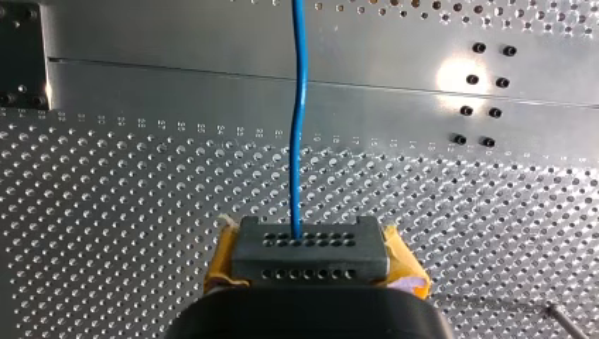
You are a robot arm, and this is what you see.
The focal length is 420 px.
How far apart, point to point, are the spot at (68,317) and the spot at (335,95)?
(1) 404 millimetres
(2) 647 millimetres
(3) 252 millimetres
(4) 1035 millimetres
1
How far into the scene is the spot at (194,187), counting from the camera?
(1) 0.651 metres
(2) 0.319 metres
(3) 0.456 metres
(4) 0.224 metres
3
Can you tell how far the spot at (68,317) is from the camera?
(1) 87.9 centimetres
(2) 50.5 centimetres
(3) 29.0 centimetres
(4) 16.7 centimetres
2
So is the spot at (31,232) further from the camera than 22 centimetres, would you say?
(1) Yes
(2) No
1
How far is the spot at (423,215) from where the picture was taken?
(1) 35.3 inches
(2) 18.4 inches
2
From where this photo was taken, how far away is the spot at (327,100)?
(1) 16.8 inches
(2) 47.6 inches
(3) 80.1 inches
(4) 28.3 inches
1
